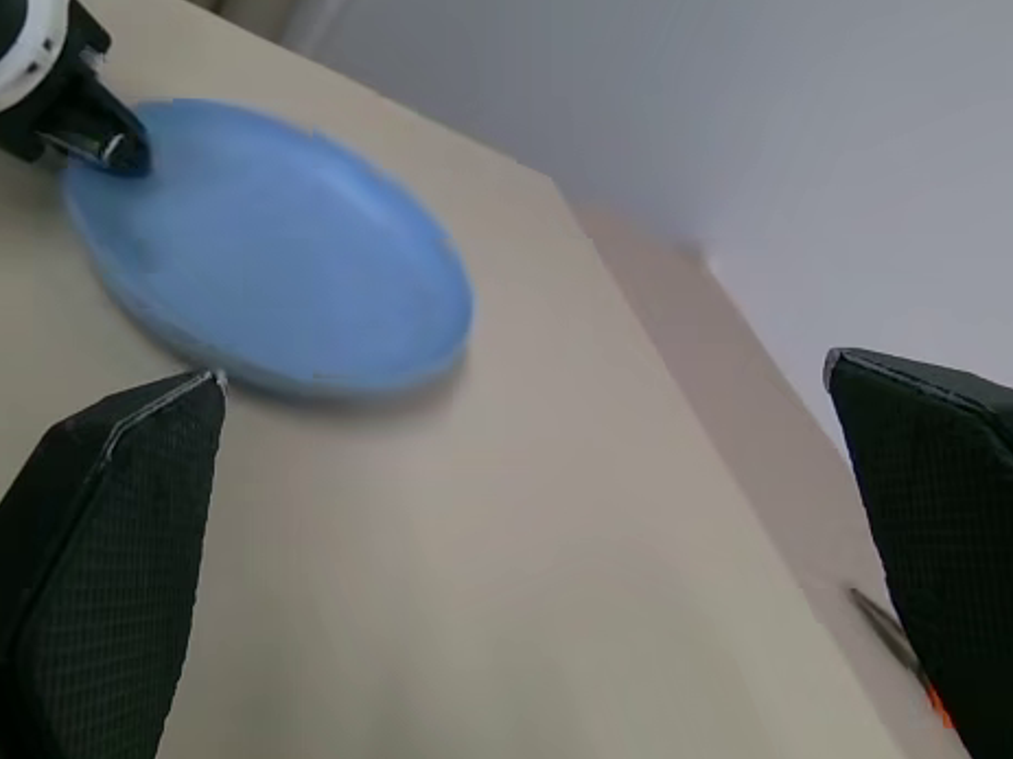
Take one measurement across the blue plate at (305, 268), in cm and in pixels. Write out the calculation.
True size: about 19.9 cm
Edges: (65, 172), (468, 333)
Size in the image = sqrt((468 - 65)^2 + (333 - 172)^2) = 434 px
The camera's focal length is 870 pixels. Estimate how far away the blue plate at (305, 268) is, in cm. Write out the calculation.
Depth = focal length * true size / size in the image = 870 * 19.9 / 434 = 39.9 cm
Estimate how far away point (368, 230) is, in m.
0.494
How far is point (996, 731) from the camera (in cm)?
7.2
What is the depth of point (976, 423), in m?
0.073
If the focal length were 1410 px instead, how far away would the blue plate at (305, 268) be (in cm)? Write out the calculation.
Depth = focal length * true size / size in the image = 1410 * 19.9 / 434 = 64.7 cm
